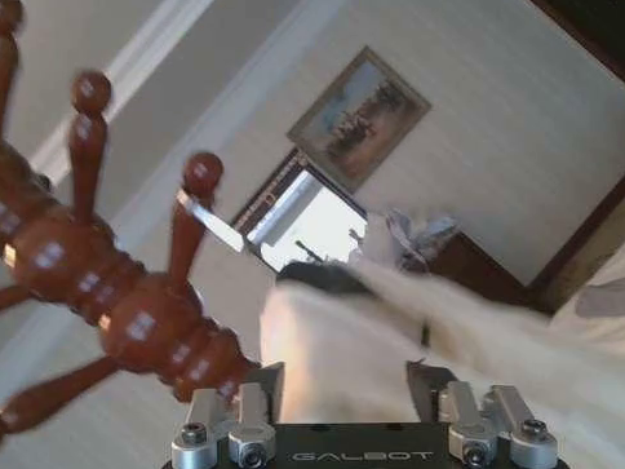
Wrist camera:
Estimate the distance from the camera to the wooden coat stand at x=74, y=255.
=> 0.38 meters
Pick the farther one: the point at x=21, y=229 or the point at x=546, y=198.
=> the point at x=546, y=198
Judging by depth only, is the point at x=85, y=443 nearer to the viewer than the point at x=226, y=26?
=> no
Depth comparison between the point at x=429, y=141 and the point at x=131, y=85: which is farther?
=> the point at x=429, y=141
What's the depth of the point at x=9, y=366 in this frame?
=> 3.32 meters
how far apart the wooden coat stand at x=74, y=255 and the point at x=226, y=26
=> 2.68 meters
